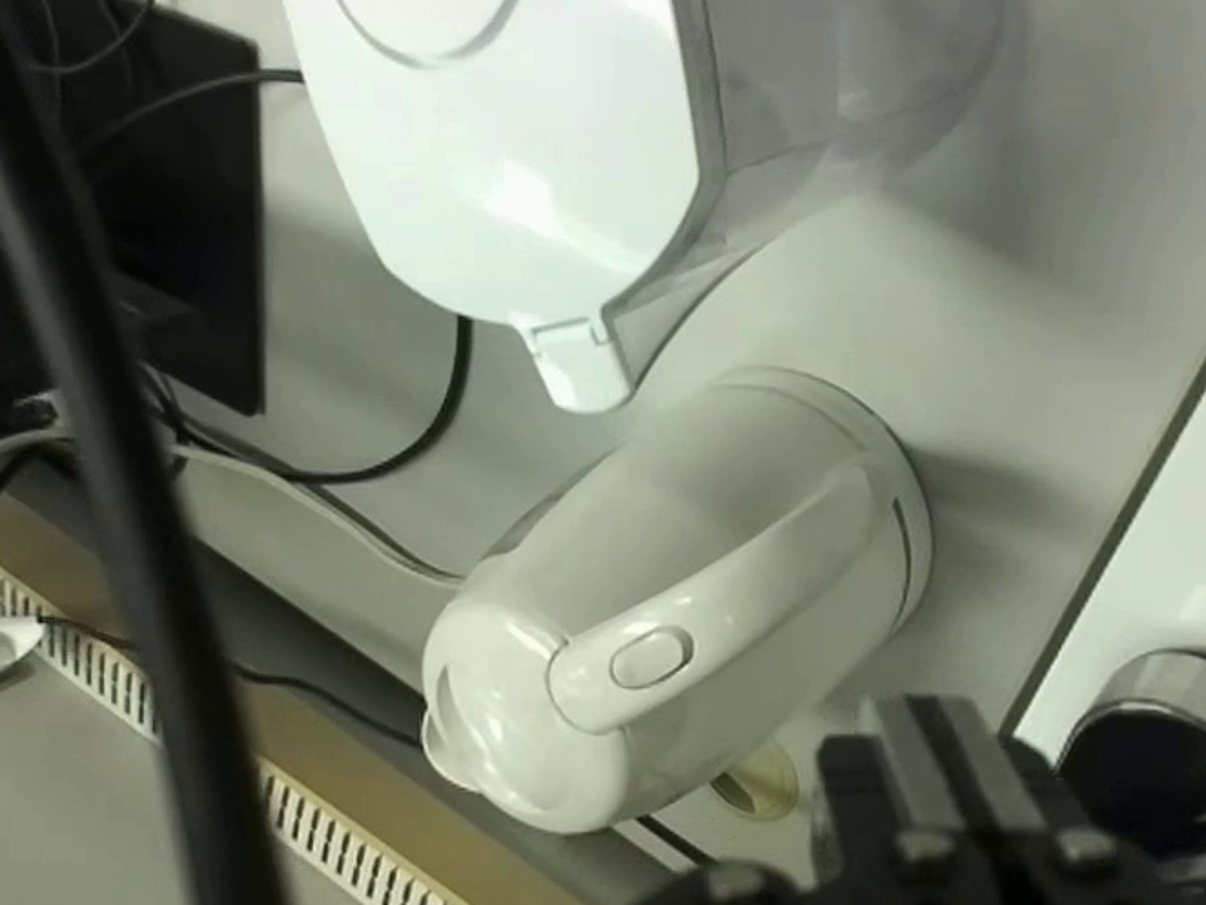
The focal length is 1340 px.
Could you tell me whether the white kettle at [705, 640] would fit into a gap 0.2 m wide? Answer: yes
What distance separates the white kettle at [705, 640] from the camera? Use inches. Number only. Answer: 18.9
